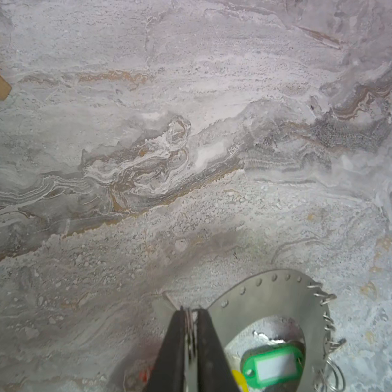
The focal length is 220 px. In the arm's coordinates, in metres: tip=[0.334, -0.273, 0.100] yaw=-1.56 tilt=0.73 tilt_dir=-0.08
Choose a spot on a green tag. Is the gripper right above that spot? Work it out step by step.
Green tag: pixel (273, 366)
Where the gripper would land: (179, 292)
Error right in the image ≈ 0.072 m
Error up in the image ≈ -0.051 m
Image right, in the arm's axes = (cos(yaw), sin(yaw)) = (cos(-1.56), sin(-1.56)) = (0.011, -1.000)
Image up, in the arm's axes = (-sin(yaw), cos(yaw)) = (1.000, 0.011)
Move = error right · image right + error up · image up = 0.072 · (0.011, -1.000) + (-0.051) · (1.000, 0.011) = (-0.050, -0.073) m
New position = tip + move = (0.334, -0.273) + (-0.050, -0.073) = (0.284, -0.346) m
Distance to move = √((-0.050)² + (-0.073)²) = 0.088 m
Lined up (within 0.02 m)? 0.088 ≥ 0.02, so no
